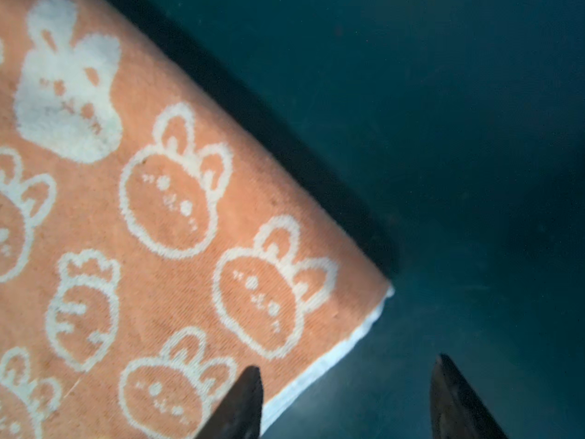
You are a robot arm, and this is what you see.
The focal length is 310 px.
[request] Range to the point at column 103, row 73, in cm? Just the number.
[reply] 13.2
[request] Check whether the distance from the camera to the point at column 467, row 159 exceeds 20 centimeters. (yes/no)
[reply] No.
[request] distance from the point at column 103, row 73 to the point at column 353, row 291, in cm? Just the number.
[reply] 13.0
[request] I'm trying to figure out if the point at column 204, row 289 or the point at column 482, row 277 is closer to the camera. Which?
[reply] point at column 482, row 277
[request] From where this photo was taken, how far away is the point at column 239, row 0, in cm? Just the number.
[reply] 13.0
